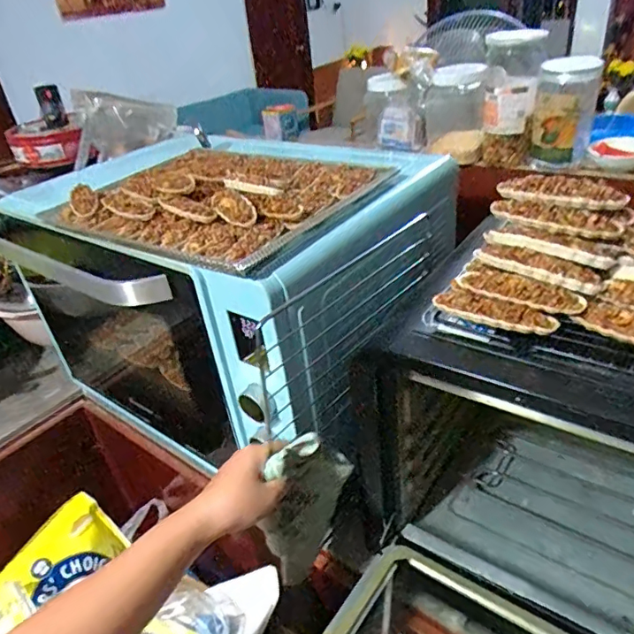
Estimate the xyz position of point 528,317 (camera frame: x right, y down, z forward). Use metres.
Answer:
(0.177, 0.000, 0.430)

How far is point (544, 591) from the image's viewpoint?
587 millimetres

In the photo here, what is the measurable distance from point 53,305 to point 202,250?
95.6 cm

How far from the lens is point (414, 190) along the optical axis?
26.94 inches

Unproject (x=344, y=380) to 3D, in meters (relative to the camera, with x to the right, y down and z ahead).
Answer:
(0.030, 0.070, 0.558)

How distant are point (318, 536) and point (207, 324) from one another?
276 millimetres

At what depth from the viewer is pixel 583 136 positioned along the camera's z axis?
77.3cm

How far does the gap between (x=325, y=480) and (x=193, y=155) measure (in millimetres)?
571

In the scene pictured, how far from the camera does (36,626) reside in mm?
372

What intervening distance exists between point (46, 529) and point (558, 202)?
0.74 metres

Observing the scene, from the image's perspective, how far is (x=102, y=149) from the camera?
4.216 feet

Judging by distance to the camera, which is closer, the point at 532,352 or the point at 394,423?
the point at 532,352

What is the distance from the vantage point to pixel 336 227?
0.58 metres

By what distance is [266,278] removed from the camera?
0.50m

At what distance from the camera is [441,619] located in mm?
600

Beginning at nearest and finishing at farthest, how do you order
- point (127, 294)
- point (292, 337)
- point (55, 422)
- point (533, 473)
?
point (292, 337) < point (127, 294) < point (533, 473) < point (55, 422)

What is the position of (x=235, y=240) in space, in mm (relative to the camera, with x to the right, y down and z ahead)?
(-85, -80, 526)

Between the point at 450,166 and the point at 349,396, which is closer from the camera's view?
the point at 349,396

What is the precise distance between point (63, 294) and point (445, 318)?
1.09 metres

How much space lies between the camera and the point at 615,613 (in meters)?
0.57

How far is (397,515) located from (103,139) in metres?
1.14

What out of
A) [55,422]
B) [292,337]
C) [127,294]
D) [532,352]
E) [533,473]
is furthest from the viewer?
[55,422]
